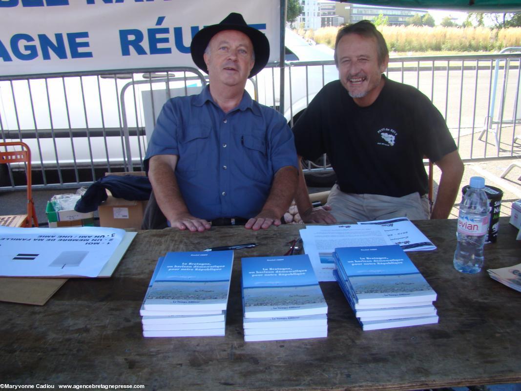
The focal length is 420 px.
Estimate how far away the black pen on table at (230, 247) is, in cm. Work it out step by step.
Endpoints: (203, 251), (257, 244)
Real size ≈ 20.8 cm
Size in pixels = √((257 − 203)² + (251 − 244)²) = 54 px
Depth = focal length × real size / size in pixels = 420 × 20.8 / 54 = 161.8 cm
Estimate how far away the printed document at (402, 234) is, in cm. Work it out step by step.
Endpoints: (358, 223), (436, 248)
Real size ≈ 32.5 cm
Size in pixels = √((436 − 358)² + (248 − 223)²) = 82 px
Depth = focal length × real size / size in pixels = 420 × 32.5 / 82 = 166.5 cm
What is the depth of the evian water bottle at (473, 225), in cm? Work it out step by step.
Endpoints: (478, 176), (465, 273)
Real size ≈ 33.9 cm
Size in pixels = √((478 − 465)² + (273 − 176)²) = 98 px
Depth = focal length × real size / size in pixels = 420 × 33.9 / 98 = 145.3 cm
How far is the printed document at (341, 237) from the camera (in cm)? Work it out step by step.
Endpoints: (302, 243), (391, 243)
Real size ≈ 33.5 cm
Size in pixels = 391 − 302 = 89 px
Depth = focal length × real size / size in pixels = 420 × 33.5 / 89 = 158.1 cm
